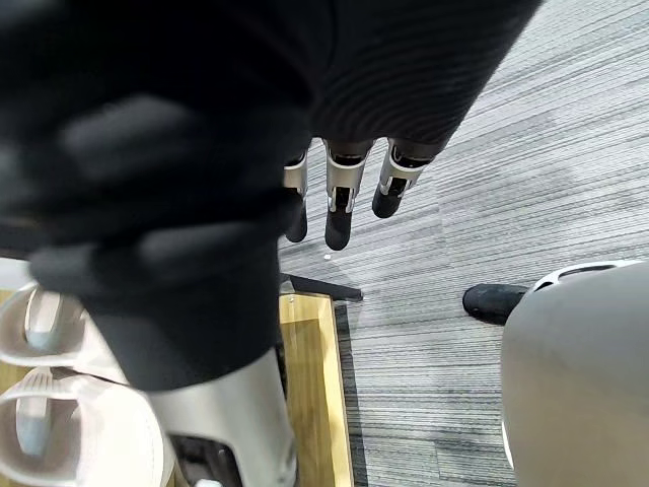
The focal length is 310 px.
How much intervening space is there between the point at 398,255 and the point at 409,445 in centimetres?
34.5

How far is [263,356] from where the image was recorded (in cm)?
6.0

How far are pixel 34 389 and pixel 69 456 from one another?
6.4 centimetres

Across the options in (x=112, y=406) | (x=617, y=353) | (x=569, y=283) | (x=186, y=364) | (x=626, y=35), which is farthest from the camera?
(x=626, y=35)

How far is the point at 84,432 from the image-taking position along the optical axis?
0.249 meters

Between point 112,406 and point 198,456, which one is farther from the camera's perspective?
point 112,406

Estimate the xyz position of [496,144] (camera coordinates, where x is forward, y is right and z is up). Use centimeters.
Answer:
(54.0, 32.6, 20.1)

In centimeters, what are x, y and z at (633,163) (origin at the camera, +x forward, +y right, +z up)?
(44.3, 47.9, 14.0)

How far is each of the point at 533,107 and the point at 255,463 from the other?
0.677 m

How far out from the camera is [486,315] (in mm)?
498

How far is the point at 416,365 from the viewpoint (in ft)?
1.815

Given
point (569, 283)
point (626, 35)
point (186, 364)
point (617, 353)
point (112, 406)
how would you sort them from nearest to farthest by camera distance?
point (186, 364) < point (617, 353) < point (569, 283) < point (112, 406) < point (626, 35)

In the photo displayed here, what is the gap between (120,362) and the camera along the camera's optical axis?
0.179ft

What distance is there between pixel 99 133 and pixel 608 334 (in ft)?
0.486

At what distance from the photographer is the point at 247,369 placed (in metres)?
0.057

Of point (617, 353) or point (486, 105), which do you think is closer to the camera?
point (617, 353)

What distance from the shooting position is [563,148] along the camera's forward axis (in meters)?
0.491

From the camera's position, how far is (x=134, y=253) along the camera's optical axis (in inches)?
1.77

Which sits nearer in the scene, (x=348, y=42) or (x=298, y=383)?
(x=348, y=42)

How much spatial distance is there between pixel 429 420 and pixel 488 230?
1.135ft

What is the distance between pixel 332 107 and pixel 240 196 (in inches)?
1.49

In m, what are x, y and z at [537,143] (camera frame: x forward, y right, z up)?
(0.510, 0.379, 0.192)

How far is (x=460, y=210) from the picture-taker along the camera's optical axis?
55.1 centimetres
